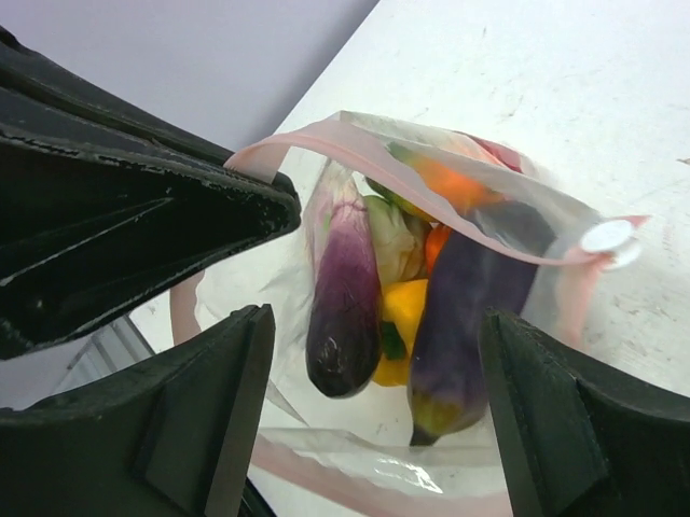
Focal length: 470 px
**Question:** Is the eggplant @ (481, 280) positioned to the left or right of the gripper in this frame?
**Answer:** Right.

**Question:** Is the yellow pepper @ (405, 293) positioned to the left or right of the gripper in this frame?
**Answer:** Right.

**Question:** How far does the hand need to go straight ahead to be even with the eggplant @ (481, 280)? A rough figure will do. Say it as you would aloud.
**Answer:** Sixty-one millimetres.

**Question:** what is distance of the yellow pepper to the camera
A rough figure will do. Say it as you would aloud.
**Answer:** Two hundred ninety millimetres.

